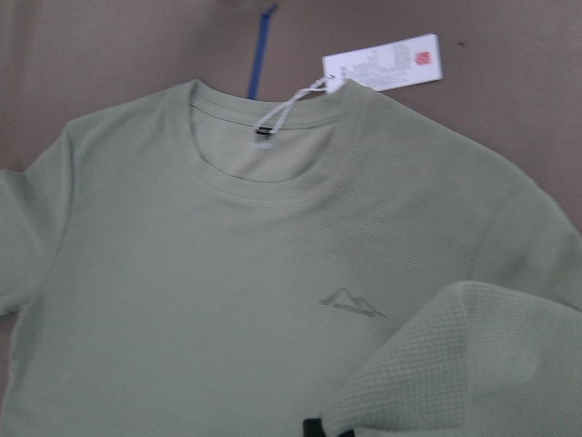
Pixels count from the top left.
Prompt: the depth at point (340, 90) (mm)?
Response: About 388 mm.

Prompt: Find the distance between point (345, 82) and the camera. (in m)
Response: I'd estimate 0.39 m.

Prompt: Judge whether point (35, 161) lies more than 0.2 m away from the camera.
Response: Yep

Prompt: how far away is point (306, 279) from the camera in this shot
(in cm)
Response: 38 cm.

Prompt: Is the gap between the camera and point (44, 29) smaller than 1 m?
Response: Yep

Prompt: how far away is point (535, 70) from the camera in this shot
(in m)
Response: Maybe 0.34 m.

